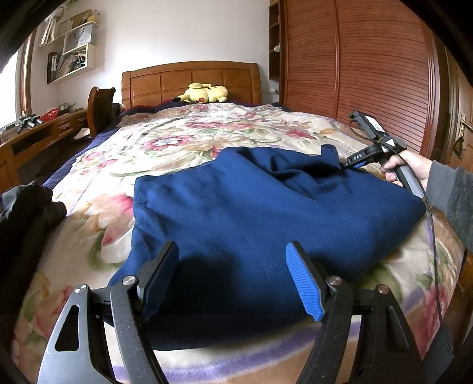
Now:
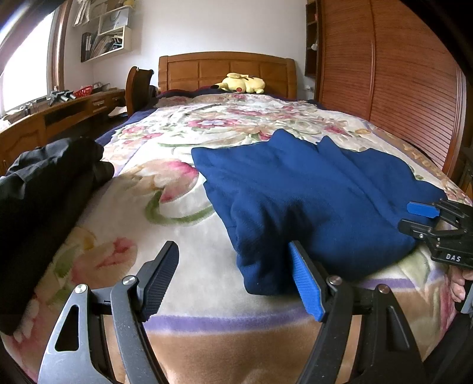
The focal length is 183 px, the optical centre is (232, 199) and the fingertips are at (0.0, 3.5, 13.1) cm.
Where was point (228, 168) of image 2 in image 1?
[157, 205]
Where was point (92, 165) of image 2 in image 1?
[42, 209]
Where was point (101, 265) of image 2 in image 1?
[54, 313]
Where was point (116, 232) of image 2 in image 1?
[63, 279]
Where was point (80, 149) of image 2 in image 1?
[29, 197]
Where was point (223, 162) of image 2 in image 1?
[154, 198]
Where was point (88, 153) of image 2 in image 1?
[35, 200]
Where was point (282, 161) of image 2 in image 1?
[221, 184]
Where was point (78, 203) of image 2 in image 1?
[32, 249]
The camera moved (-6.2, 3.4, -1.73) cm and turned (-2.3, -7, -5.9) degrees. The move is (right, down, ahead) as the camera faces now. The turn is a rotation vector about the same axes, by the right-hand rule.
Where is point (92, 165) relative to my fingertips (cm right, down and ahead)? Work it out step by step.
Match in image 1: (42, 209)
Lens distortion: too large to triangulate
Depth ≈ 23.0 cm
Right of the camera ≈ -22.8 cm
Down from the camera ≈ -5.5 cm
Offset = (right, down, depth) − fingertips = (-22.8, -5.5, 23.0) − (0.0, 3.5, 13.1) = (-22.8, -9.0, 9.9) cm
Would closing now pinch that exact spot? no
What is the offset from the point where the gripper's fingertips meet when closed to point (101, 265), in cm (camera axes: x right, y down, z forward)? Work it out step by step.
Match in image 1: (54, 313)
Lens distortion: too large to triangulate
Depth ≈ 14.0 cm
Right of the camera ≈ -13.1 cm
Down from the camera ≈ 6.7 cm
Offset = (right, down, depth) − fingertips = (-13.1, 6.7, 14.0) − (0.0, 3.5, 13.1) = (-13.1, 3.2, 0.9) cm
Would closing now pinch that exact spot? no
